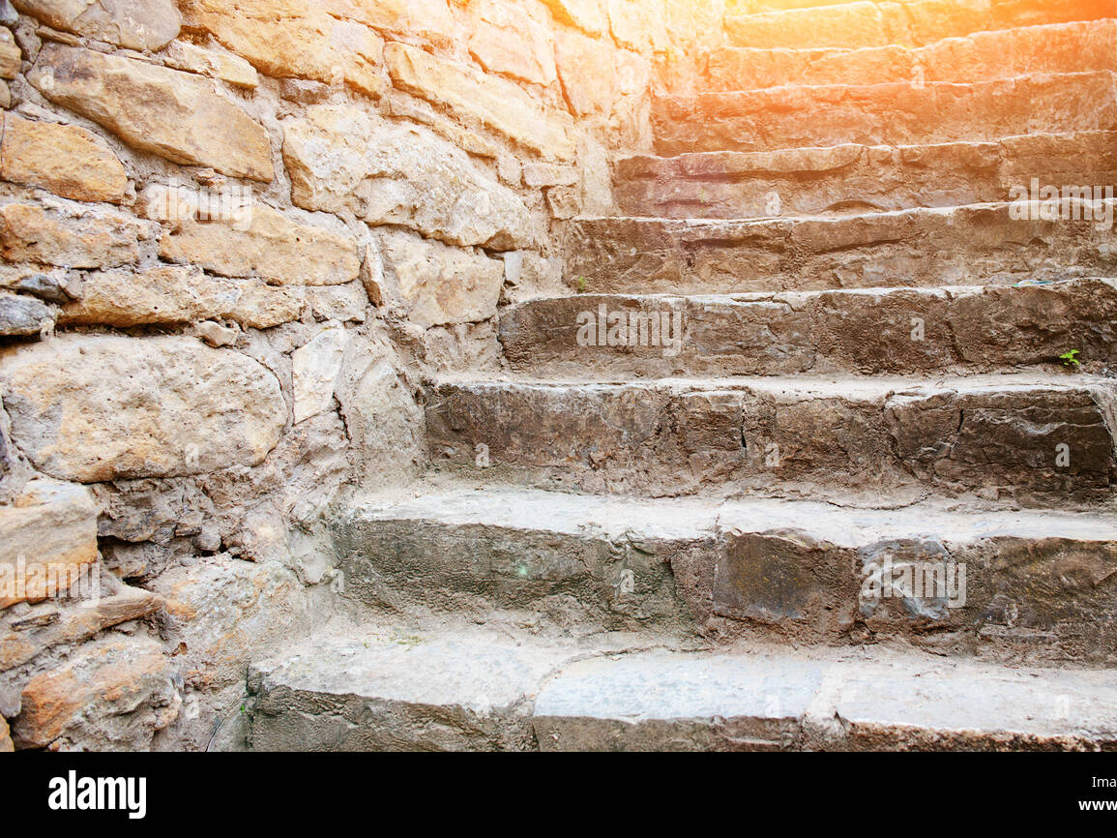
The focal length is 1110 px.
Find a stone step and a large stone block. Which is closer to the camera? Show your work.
Stone step: pixel (673, 695), depth ≈ 163.8 cm
Large stone block: pixel (400, 179), depth ≈ 208.1 cm
Comparison: 163.8 < 208.1
Closer to the camera: stone step
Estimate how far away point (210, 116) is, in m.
1.759
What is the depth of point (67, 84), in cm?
158.3
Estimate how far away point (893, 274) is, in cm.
233.6
